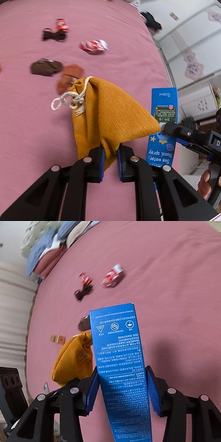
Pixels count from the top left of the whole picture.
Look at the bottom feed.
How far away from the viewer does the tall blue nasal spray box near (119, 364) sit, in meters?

About 0.103 m

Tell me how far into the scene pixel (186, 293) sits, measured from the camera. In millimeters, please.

About 221 mm

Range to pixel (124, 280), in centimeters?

About 35.7 cm

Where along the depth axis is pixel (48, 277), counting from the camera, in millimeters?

About 1267 mm

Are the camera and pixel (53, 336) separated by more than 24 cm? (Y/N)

Y

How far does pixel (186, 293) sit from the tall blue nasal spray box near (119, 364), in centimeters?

About 24.2 cm

